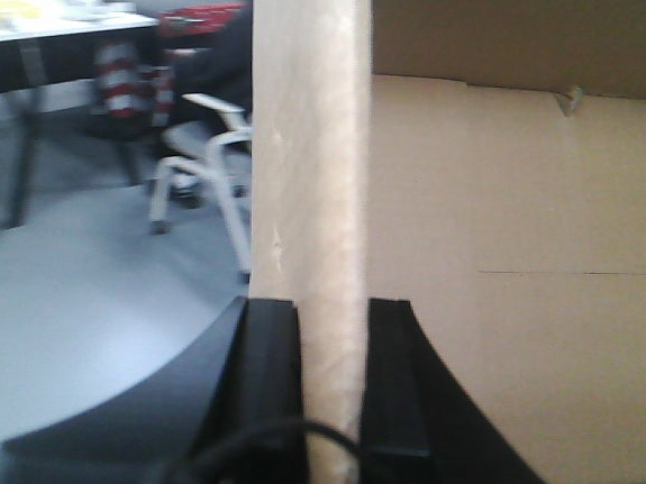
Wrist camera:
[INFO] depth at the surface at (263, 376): 9.0 cm
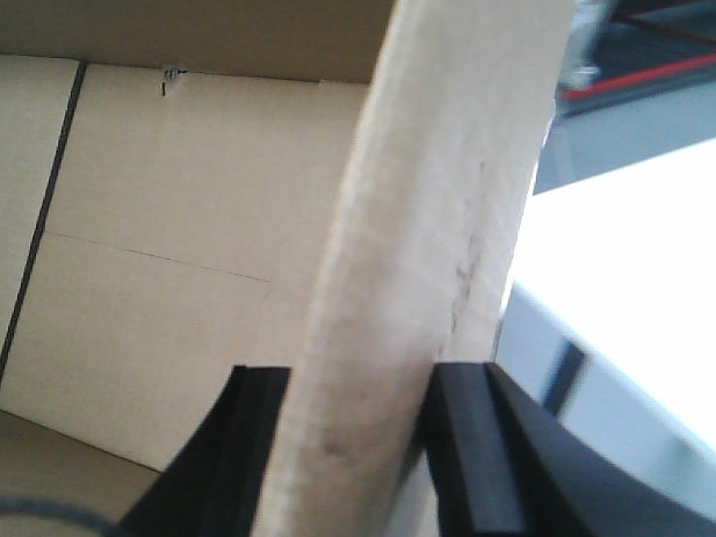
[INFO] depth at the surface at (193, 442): 9.1 cm
